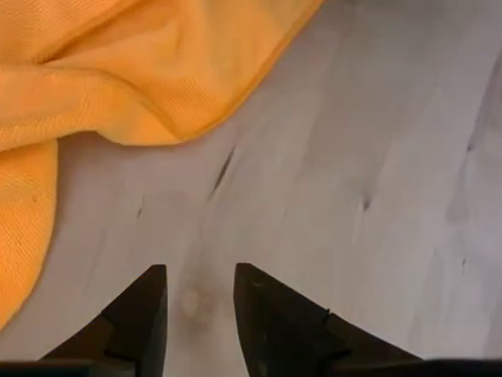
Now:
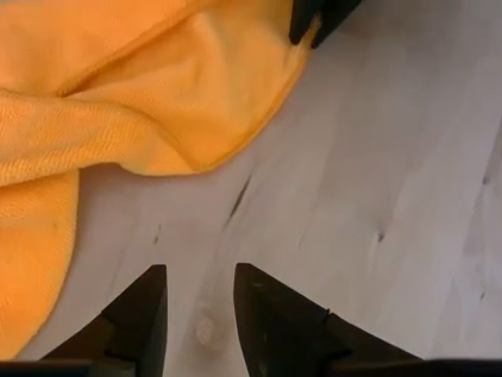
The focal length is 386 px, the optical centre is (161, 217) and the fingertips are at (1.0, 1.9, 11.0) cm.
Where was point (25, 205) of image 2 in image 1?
[2, 177]
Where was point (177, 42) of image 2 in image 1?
[159, 7]
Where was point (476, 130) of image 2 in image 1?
[461, 97]
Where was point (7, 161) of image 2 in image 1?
out of view
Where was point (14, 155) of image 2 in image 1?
out of view
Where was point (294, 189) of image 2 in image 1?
[279, 159]
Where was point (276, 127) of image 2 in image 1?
[261, 95]
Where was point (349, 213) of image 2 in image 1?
[334, 183]
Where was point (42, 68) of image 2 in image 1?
[16, 34]
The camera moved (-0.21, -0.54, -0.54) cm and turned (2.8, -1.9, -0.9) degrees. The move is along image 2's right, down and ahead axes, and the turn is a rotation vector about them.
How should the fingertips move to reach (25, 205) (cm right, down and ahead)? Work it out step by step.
In image 1: (2, 177)
Lens distortion: small
Corrected for the turn = (2, 177) rotated by (-2.8, 1.9, 0.9) degrees = (18, 194)
Parallax in y = 194 − 205 = -11 px
Pixels from centre = 194 − 217 = -23 px
Depth = (focal length × move down − pixels from centre × move ahead) / parallax = (386 × (-0.54) − (-23) × (-0.54)) / (-11) = (-208.44 − 12.42) / (-11) = -220.86 / (-11) = 20.1 cm
Right of the camera = (x − centre x) × depth / focal length = (25 − 161) × 20.1 / 386 = -7.1 cm
Down from the camera = (y − centre y) × depth / focal length = (205 − 217) × 20.1 / 386 = -0.6 cm
From the fingertips = (right, down, depth) − fingertips = (-7.1, -0.6, 20.1) − (1.0, 1.9, 11.0) = (-8.1, -2.5, 9.1) cm
Between the fingers? no
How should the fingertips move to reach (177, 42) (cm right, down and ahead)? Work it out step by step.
In image 1: (159, 7)
Lens distortion: small, but the point shifts too little to triangulate reliably
Estimated depth ≈ 23.0 cm
Right of the camera = (x − centre x) × depth / focal length = (177 − 161) × 23.0 / 386 = 1.0 cm
Down from the camera = (y − centre y) × depth / focal length = (42 − 217) × 23.0 / 386 = -10.4 cm
From the fingertips = (right, down, depth) − fingertips = (1.0, -10.4, 23.0) − (1.0, 1.9, 11.0) = (0.0, -12.3, 12.0) cm
Between the fingers? no
